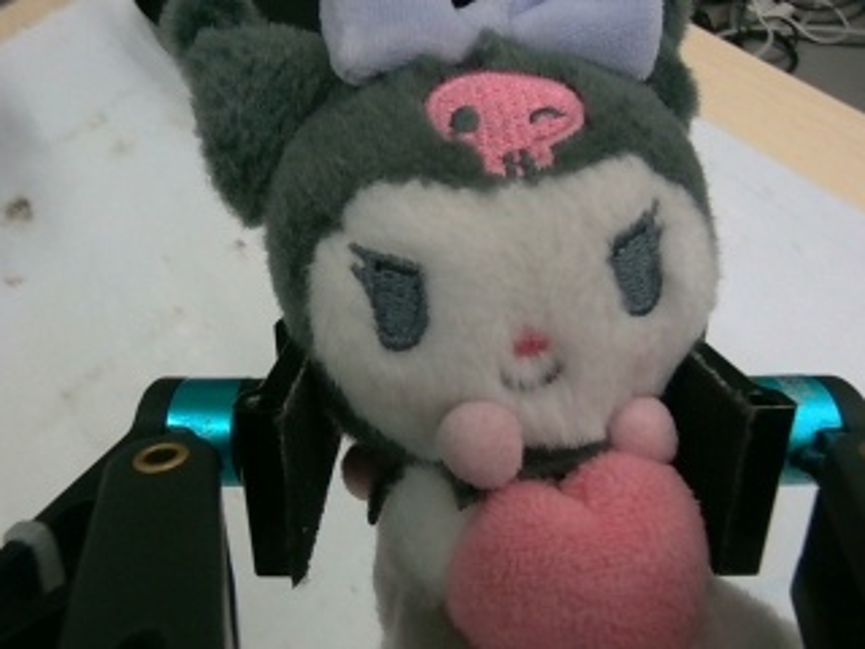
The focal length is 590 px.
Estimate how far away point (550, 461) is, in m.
0.070
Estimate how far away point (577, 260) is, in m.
0.065
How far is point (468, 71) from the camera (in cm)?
6.9
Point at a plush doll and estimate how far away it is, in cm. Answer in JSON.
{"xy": [447, 147], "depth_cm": 6.6}
